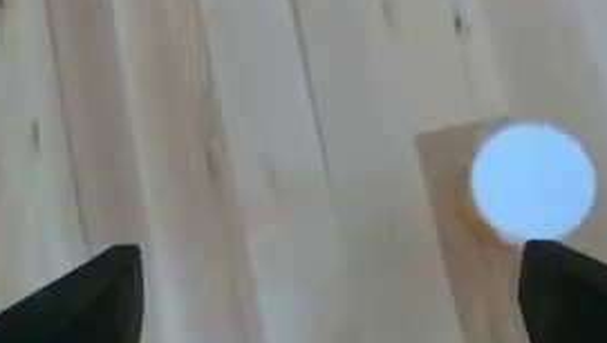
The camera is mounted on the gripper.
Q: What's the range from the camera to the point at column 502, row 45? In cm, please. Digits only.
A: 35.3
Q: Camera-to-point at column 310, row 88 range? In cm, please. Digits only.
A: 35.4
Q: Relative to the camera, is the point at column 482, row 131 farther off than the white cap @ column 534, row 180?
A: yes
Q: depth of the point at column 538, row 97
In cm, please. Digits only.
A: 34.8
Q: Looking at this photo, what's the depth of the point at column 189, row 66? In cm, please. Digits only.
A: 35.9
